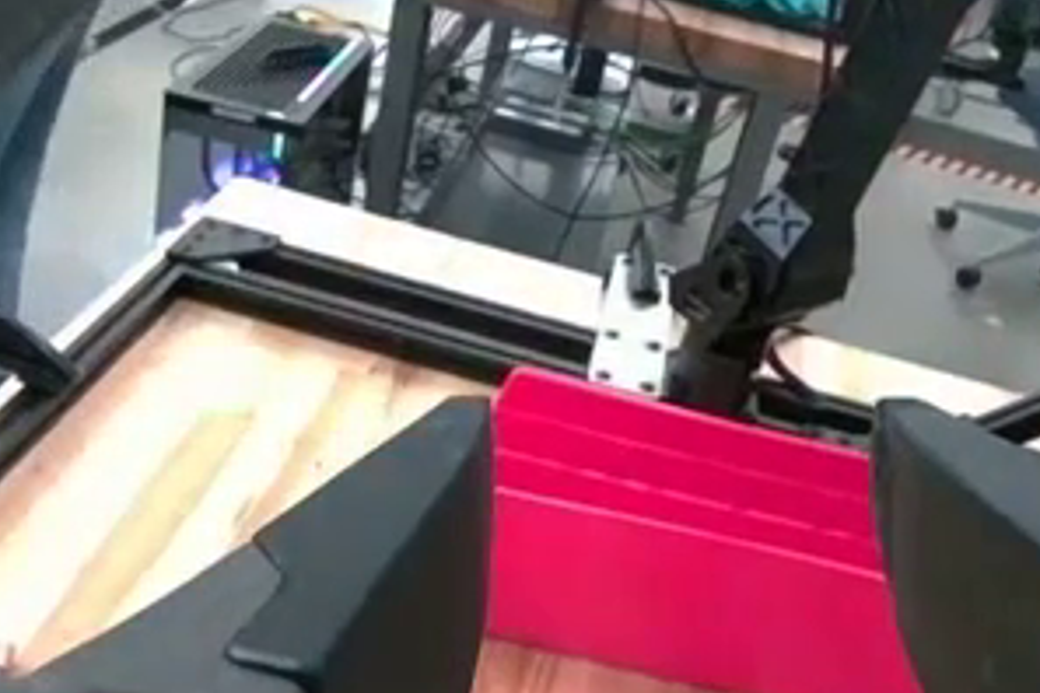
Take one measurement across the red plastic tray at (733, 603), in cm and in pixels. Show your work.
True size: about 13.2 cm
Edges: (685, 680), (747, 429)
Apparent size = sqrt((747 - 685)^2 + (680 - 429)^2) = 259 px
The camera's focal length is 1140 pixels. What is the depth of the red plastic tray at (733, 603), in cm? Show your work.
Depth = focal length * true size / apparent size = 1140 * 13.2 / 259 = 58.1 cm
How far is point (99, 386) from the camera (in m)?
0.670
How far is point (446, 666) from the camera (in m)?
0.085
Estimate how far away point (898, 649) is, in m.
0.544
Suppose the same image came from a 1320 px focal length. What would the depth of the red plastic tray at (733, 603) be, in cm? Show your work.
Depth = focal length * true size / apparent size = 1320 * 13.2 / 259 = 67.3 cm
